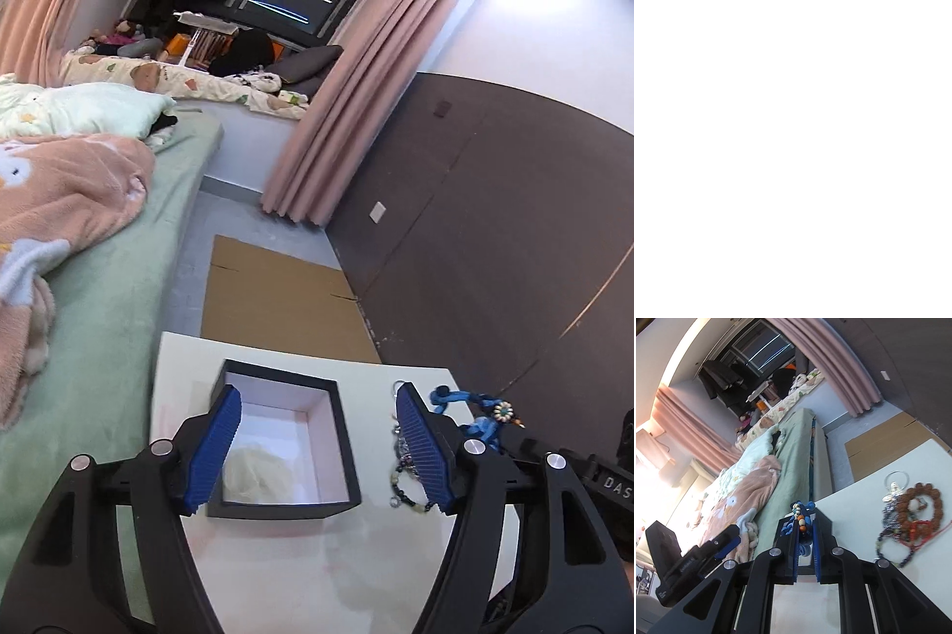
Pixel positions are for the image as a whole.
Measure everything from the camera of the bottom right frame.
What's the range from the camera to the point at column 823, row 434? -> It's about 1.514 metres away.
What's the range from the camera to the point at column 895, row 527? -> It's about 0.180 metres away.
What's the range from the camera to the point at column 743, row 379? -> It's about 2.234 metres away.
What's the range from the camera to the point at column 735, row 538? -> It's about 0.175 metres away.
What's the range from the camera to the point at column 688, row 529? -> It's about 1.365 metres away.
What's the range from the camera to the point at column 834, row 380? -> It's about 1.231 metres away.
